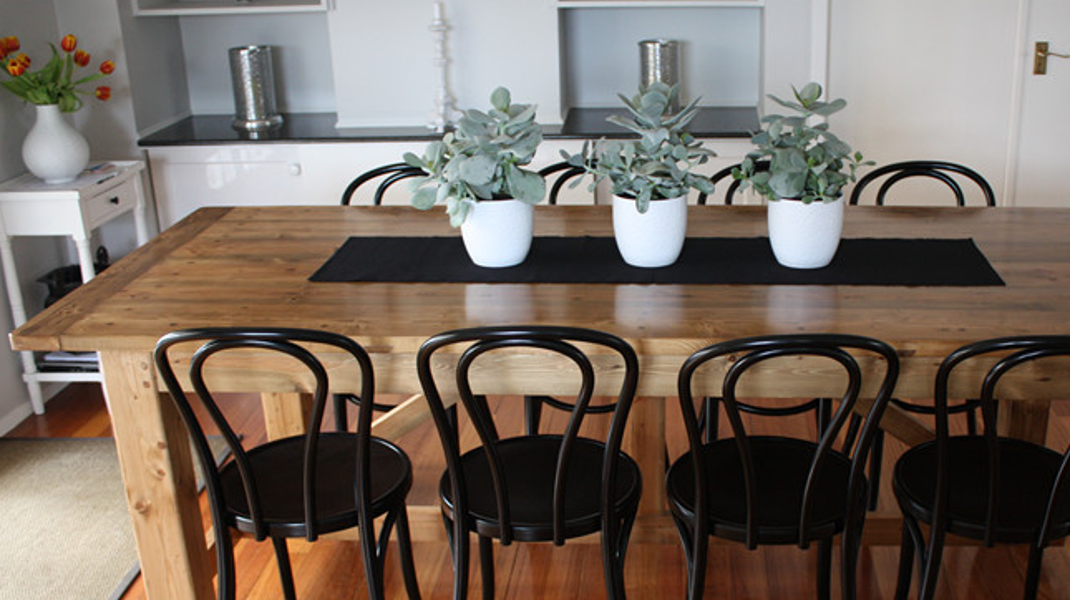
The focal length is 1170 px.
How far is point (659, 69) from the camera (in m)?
4.496
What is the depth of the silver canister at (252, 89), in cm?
447.3
